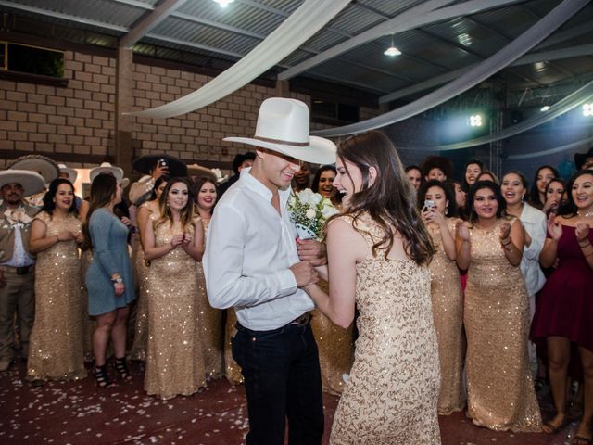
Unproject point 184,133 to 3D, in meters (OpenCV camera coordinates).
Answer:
(-2.22, -1.78, 9.83)

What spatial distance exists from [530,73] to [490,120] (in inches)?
61.7

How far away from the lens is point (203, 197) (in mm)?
4156

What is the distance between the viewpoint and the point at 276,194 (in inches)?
80.2

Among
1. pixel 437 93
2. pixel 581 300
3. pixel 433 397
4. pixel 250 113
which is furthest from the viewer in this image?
pixel 250 113

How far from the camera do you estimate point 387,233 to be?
157 centimetres

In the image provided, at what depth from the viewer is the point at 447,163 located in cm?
478

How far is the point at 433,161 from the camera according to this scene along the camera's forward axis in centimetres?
481

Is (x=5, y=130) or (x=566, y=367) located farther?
(x=5, y=130)

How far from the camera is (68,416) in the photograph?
334 cm

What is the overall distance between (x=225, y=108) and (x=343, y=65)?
2.81 m

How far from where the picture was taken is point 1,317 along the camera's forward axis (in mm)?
4383

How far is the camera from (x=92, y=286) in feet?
12.5

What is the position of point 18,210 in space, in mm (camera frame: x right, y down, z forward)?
(-2498, -104, 4434)

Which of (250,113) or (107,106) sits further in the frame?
(250,113)

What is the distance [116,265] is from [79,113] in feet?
19.0

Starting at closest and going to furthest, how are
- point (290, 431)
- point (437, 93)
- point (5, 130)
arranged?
point (290, 431) < point (437, 93) < point (5, 130)

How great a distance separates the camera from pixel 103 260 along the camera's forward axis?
3.77 metres

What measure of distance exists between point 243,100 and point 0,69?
4.52 metres

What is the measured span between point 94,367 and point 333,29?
23.0 feet

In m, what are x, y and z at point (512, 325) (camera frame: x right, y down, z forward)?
(1.40, 0.67, 3.20)

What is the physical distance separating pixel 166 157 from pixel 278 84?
19.7 ft

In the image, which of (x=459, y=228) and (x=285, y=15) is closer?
(x=459, y=228)
